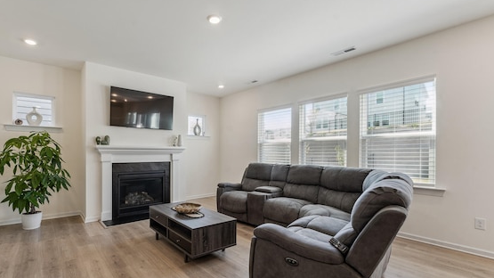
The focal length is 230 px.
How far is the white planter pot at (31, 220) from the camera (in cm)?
353.8
